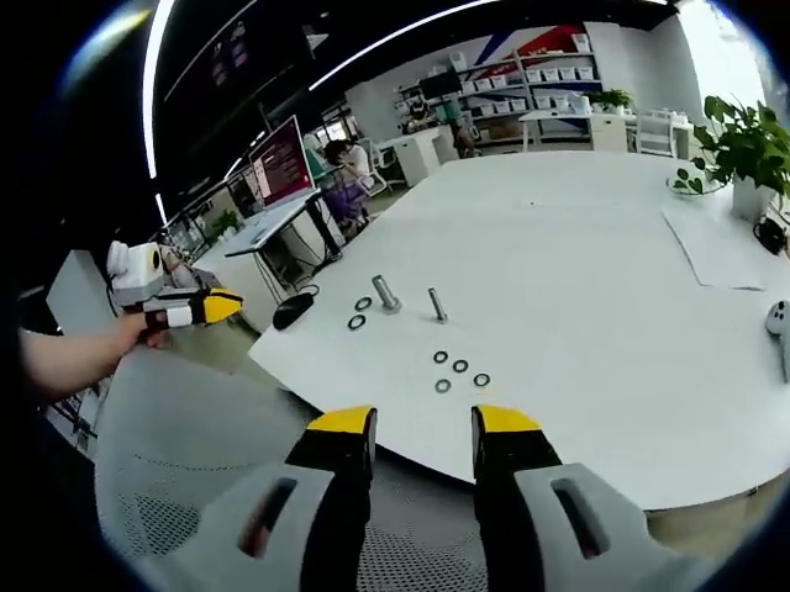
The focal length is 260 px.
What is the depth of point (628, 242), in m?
0.340
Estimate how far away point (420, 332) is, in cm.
36.8
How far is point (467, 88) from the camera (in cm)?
359.3
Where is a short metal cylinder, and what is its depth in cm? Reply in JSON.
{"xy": [390, 305], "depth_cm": 42.2}
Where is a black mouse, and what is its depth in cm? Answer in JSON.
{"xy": [291, 308], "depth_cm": 51.4}
